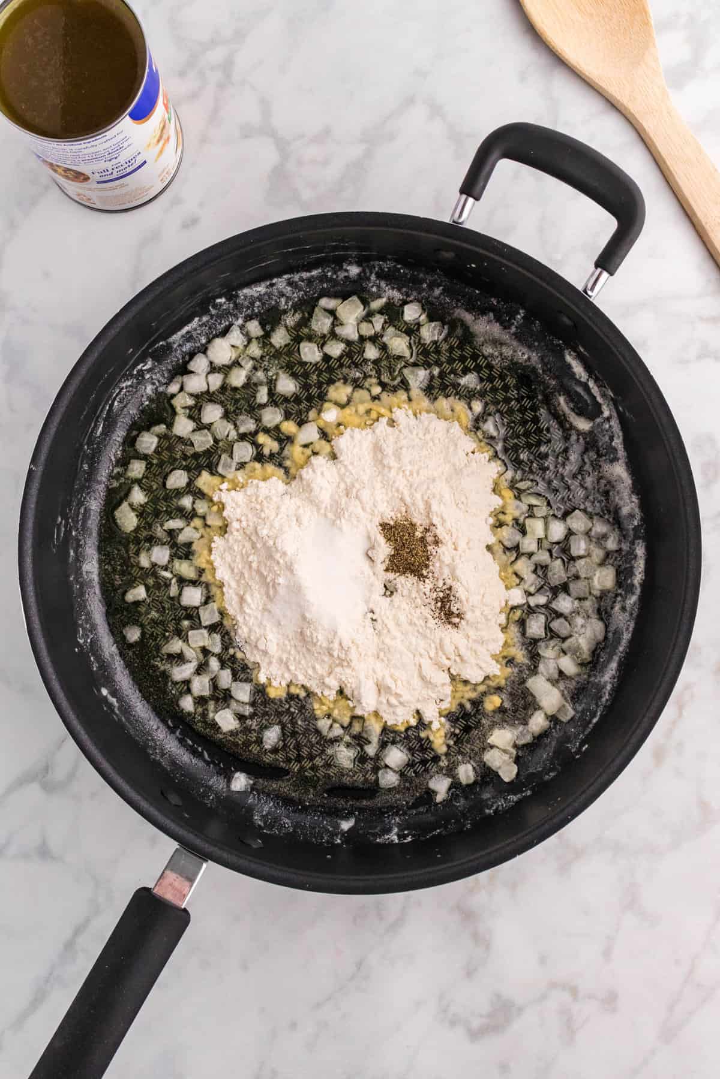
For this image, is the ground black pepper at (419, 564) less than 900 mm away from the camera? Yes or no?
Yes.
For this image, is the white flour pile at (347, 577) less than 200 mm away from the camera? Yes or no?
No.
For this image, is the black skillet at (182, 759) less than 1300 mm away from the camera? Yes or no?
Yes.
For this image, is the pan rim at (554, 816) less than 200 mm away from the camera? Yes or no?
No.
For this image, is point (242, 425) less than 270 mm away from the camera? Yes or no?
No.
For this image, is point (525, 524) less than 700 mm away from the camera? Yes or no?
Yes.
